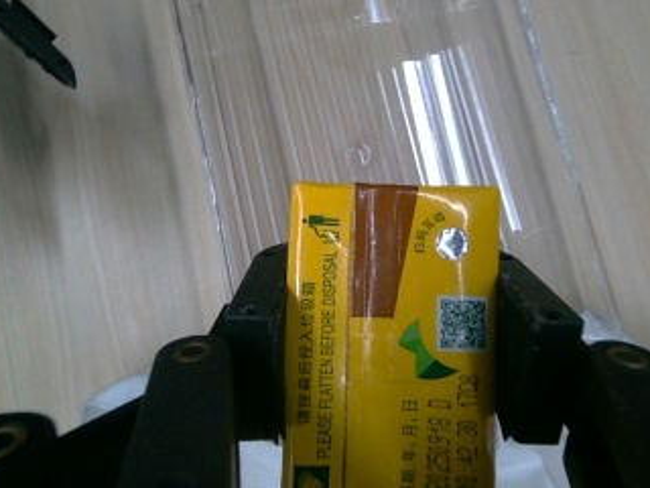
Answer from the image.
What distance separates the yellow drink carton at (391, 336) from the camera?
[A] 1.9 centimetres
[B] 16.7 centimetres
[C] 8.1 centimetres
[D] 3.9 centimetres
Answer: C
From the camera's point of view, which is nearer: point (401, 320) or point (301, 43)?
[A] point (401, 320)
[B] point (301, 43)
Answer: A
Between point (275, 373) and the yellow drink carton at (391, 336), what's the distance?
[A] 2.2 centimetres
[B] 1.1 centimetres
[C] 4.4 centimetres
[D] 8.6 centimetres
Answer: A
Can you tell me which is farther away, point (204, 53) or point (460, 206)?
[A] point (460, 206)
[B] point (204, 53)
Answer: B
